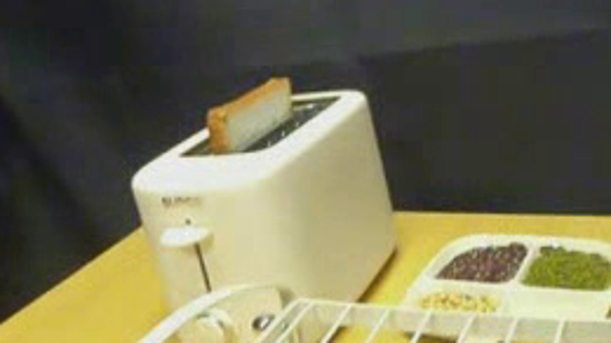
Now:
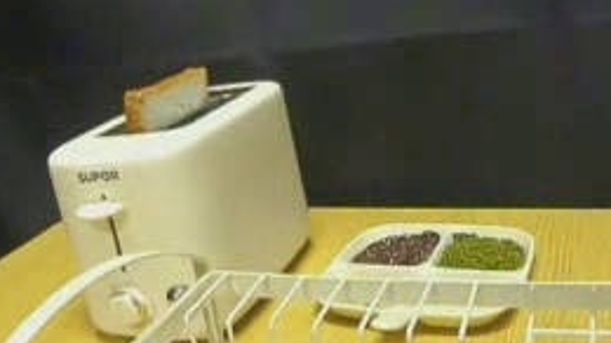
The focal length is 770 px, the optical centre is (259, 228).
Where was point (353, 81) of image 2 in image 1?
[441, 83]
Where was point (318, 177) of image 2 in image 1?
[406, 182]
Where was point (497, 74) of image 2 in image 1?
[586, 78]
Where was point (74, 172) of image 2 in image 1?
[157, 197]
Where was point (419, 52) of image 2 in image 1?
[507, 56]
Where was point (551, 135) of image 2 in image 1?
out of view
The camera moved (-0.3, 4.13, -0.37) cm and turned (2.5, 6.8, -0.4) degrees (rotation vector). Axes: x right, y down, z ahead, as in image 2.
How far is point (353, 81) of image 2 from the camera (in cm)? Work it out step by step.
In image 1: (441, 83)
Lens distortion: too large to triangulate
Depth by eye ≈ 76.1 cm
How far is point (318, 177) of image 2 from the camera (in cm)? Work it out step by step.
In image 1: (406, 182)
Lens distortion: too large to triangulate
Depth by eye ≈ 81.4 cm
